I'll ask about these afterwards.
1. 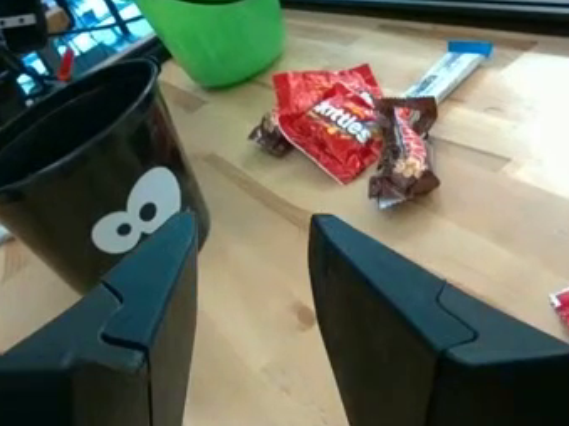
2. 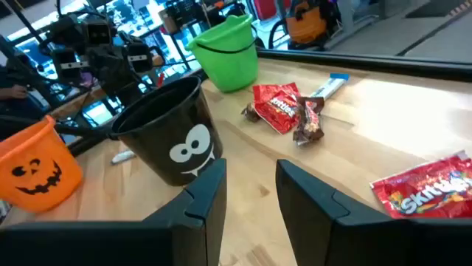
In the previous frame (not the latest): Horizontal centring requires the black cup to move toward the right.
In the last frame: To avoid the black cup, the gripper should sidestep right.
